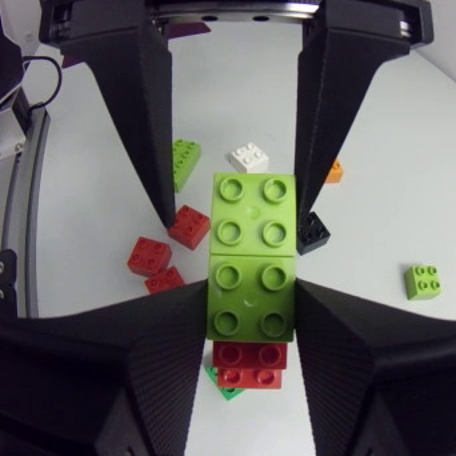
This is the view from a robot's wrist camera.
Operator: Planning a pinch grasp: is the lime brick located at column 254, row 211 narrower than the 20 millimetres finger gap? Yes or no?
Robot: no
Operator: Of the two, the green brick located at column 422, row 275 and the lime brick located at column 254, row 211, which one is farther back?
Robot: the green brick
